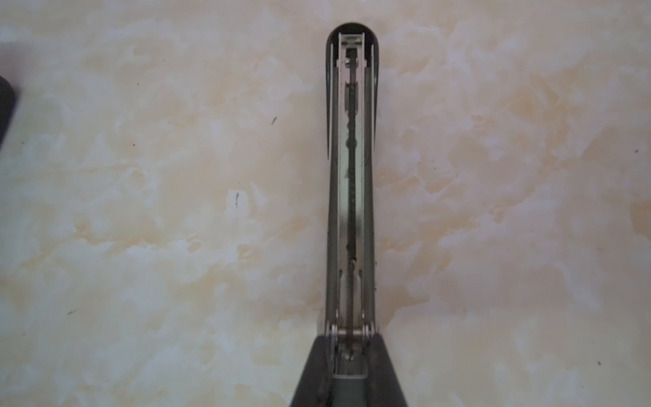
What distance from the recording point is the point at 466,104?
0.160 metres

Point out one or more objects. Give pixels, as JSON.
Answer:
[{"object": "stapler", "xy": [350, 177]}]

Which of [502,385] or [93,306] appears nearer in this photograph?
[502,385]

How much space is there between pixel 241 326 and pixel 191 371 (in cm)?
3.1

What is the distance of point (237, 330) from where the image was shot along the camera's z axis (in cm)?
15.1

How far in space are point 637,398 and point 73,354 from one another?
28.0 centimetres

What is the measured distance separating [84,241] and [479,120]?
0.231 meters

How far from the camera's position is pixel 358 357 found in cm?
10.8

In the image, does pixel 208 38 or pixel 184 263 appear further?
pixel 208 38

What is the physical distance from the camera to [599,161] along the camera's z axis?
0.483 feet

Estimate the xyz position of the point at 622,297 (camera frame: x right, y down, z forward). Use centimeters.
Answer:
(15.3, 4.5, 13.6)

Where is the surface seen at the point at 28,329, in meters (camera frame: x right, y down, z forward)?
(-0.153, 0.061, 0.161)

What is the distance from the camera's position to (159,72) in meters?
0.181

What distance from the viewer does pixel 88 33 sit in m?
0.190

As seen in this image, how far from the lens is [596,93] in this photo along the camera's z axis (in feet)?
0.504

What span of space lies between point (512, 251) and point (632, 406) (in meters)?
0.084

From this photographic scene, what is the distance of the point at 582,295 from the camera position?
13.8 cm
